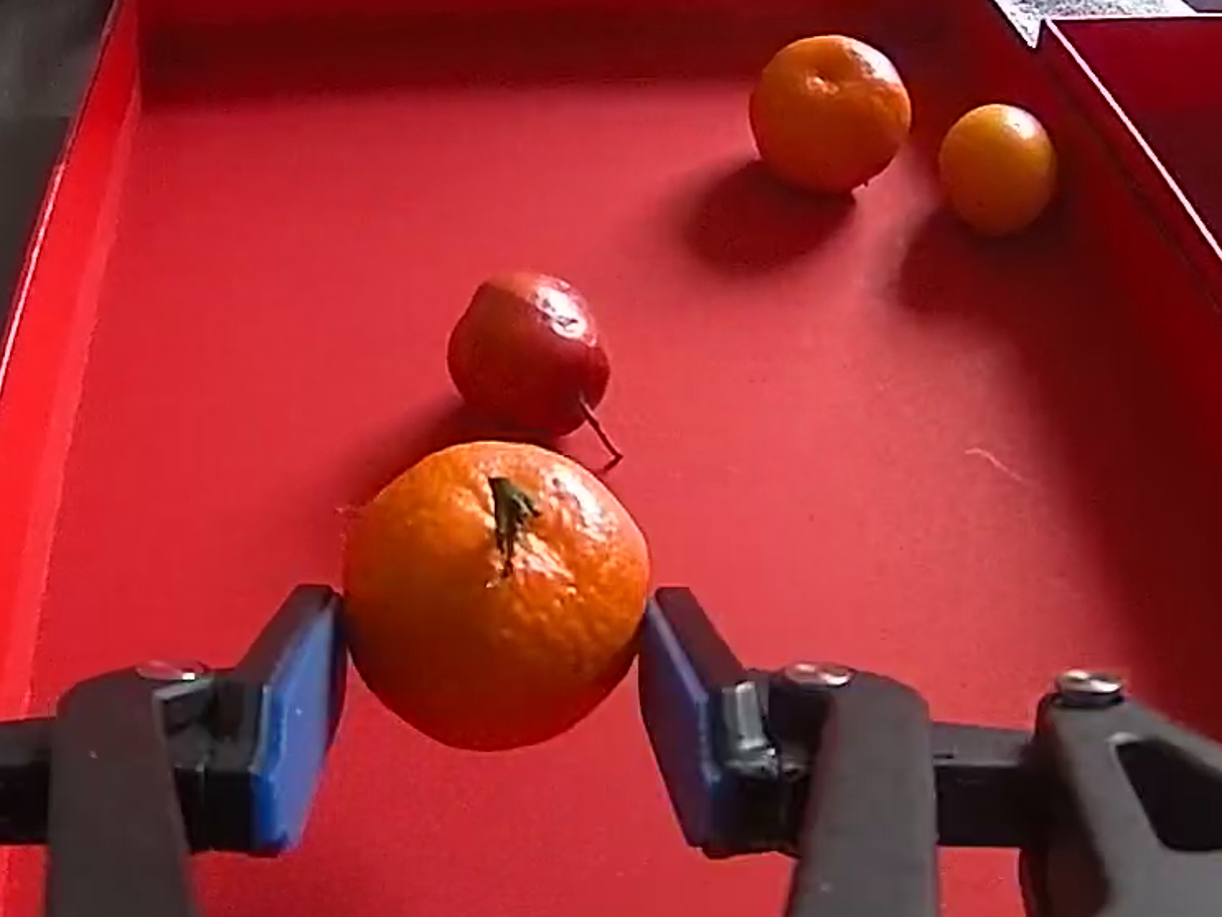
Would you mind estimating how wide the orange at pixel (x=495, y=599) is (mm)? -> 35 mm.
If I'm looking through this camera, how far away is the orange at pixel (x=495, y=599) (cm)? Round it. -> 14 cm.
